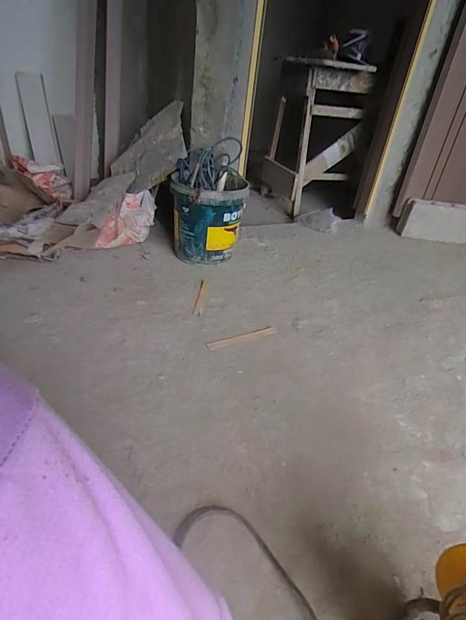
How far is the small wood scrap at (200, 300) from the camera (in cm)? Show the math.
Endpoints: (204, 280), (196, 315)
Actual size ≈ 12.7 cm
Size in pixels = √((204 − 196)² + (315 − 280)²) = 36 px
Focal length ≈ 370 px
Distance from the camera = focal length × actual size ÷ size in pixels = 370 × 12.7 ÷ 36 = 130.5 cm
